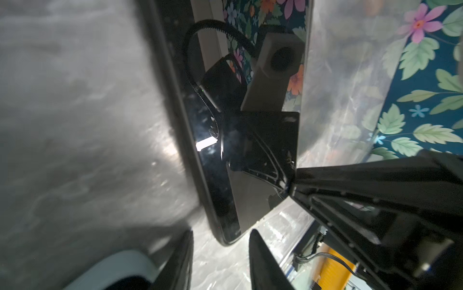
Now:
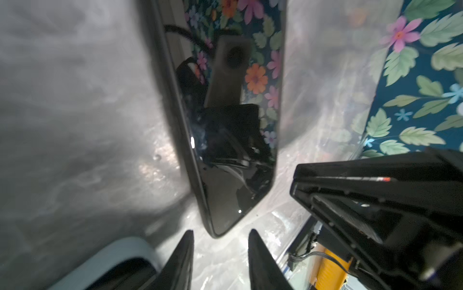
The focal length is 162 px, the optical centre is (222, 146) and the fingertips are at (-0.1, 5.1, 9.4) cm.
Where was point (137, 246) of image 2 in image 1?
[135, 261]
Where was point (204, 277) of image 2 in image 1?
[207, 283]
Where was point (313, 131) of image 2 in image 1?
[325, 128]
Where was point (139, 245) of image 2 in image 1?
[139, 260]
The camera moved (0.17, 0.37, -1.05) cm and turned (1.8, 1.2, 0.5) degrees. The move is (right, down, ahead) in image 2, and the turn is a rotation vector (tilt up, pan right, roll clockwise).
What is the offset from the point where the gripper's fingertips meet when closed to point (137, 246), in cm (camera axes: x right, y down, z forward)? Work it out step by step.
Same point in image 1: (135, 261)
Lens distortion: small
Without the rotation = (135, 261) rotated by (-1.8, -1.2, -0.5) degrees = (130, 271)
Parallax in y = 271 − 246 = 25 px
Pixels from centre = 271 − 146 = 125 px
Depth = (focal length × move down − pixels from centre × move ahead) / parallax = (162 × 0.37 − 125 × (-1.05)) / 25 = (59.94 − (-131.25)) / 25 = 191.19 / 25 = 7.6 cm
Right of the camera ≈ -4.0 cm
Down from the camera ≈ 4.4 cm
Offset = (right, down, depth) − fingertips = (-4.0, 4.4, 7.6) − (-0.1, 5.1, 9.4) = (-3.9, -0.7, -1.8) cm
Is that point where the fingertips would close? maybe
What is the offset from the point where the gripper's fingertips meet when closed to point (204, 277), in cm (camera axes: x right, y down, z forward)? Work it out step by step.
Same point in image 1: (207, 283)
Lens distortion: small
Without the rotation = (207, 283) rotated by (-1.8, -1.2, -0.5) degrees = (204, 292)
Parallax in y = 292 − 277 = 15 px
Pixels from centre = 292 − 146 = 146 px
Depth = (focal length × move down − pixels from centre × move ahead) / parallax = (162 × 0.37 − 146 × (-1.05)) / 15 = (59.94 − (-153.3)) / 15 = 213.24 / 15 = 14.2 cm
Right of the camera ≈ -1.5 cm
Down from the camera ≈ 10.7 cm
Offset = (right, down, depth) − fingertips = (-1.5, 10.7, 14.2) − (-0.1, 5.1, 9.4) = (-1.4, 5.6, 4.8) cm
Is that point where the fingertips would close? no
